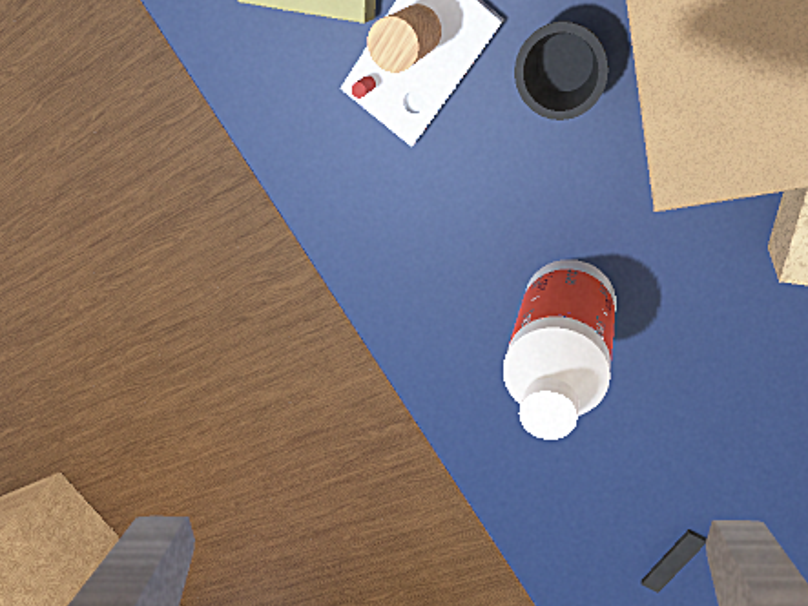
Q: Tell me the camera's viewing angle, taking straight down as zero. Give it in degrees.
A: approx. 31°
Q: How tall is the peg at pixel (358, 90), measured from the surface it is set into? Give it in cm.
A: approx. 1.9 centimetres
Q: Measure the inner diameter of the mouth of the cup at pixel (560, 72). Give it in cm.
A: approx. 4.0 centimetres
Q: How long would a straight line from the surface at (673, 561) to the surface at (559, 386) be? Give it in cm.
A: approx. 27.5 centimetres
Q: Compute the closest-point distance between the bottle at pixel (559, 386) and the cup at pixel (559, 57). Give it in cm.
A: approx. 9.7 centimetres
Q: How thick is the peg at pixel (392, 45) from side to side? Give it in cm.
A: approx. 2.7 centimetres
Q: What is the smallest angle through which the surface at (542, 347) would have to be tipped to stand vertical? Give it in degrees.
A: approx. 33°
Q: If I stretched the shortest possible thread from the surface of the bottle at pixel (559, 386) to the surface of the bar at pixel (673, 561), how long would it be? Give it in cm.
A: approx. 18.1 centimetres
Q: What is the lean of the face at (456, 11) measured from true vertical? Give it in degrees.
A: approx. 90°
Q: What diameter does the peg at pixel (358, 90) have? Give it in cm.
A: approx. 0.9 centimetres
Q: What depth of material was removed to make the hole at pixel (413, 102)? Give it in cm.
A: approx. 0.6 centimetres
